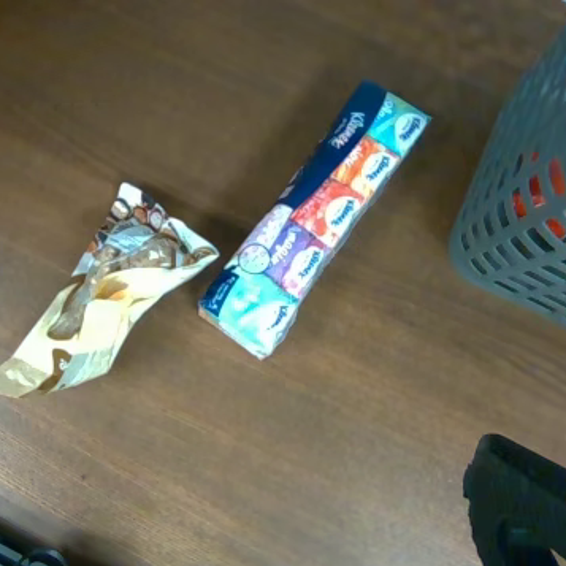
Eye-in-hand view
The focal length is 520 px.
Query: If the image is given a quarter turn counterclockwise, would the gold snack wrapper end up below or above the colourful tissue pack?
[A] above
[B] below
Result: [B] below
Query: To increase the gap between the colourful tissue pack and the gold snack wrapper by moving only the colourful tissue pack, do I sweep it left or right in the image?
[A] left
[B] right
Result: [B] right
